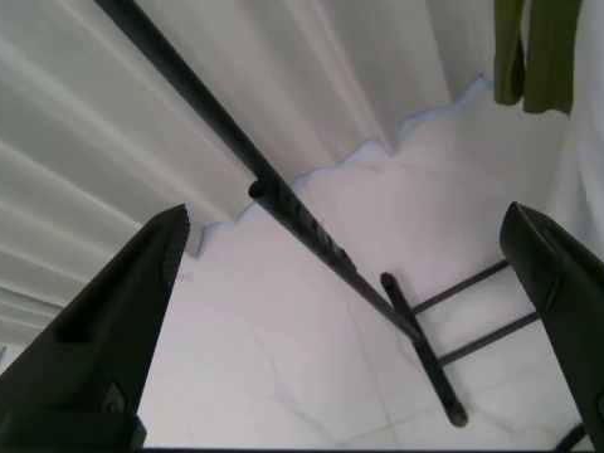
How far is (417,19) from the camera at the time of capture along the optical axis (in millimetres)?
1040

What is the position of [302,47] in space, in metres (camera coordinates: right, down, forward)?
(0.004, -0.467, 1.061)

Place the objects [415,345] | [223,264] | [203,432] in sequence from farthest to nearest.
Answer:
[223,264] → [203,432] → [415,345]

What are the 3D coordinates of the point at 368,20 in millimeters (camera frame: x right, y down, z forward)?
(169, -521, 1026)

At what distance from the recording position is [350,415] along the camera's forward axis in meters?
1.02

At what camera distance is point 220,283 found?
4.644 ft

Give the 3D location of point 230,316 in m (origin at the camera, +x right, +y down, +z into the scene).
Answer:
(-0.227, 0.292, 1.332)

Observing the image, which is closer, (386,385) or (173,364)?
(386,385)

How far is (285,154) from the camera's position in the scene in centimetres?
135.9

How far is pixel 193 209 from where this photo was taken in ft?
4.70

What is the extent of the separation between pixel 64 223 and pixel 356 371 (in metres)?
0.96

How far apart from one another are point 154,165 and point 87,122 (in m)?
0.21

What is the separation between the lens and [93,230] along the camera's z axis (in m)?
1.31

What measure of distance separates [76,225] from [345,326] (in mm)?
872

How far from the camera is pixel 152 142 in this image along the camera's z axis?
1147mm

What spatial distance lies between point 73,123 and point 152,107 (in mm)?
215

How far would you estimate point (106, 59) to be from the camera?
3.058ft

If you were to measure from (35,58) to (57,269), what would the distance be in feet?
2.46

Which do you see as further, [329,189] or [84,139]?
[329,189]

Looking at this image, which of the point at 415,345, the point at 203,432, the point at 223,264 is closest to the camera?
the point at 415,345

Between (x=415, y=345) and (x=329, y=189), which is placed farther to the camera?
(x=329, y=189)

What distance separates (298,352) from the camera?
1.16 m

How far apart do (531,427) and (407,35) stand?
99.3 cm
